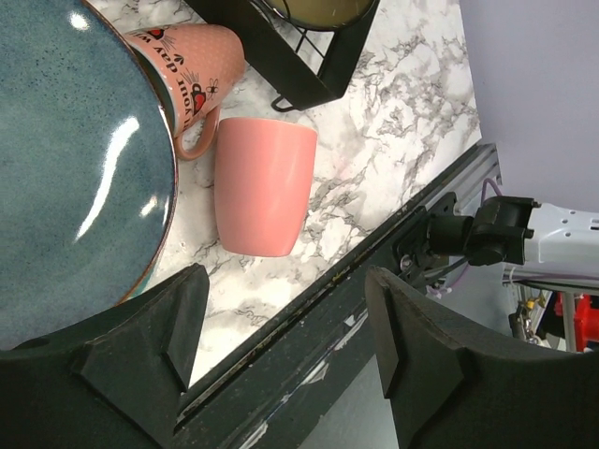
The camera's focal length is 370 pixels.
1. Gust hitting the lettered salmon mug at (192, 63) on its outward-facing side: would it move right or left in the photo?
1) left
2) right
2)
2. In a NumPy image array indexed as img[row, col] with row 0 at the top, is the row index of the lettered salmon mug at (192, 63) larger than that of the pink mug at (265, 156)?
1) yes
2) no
2)
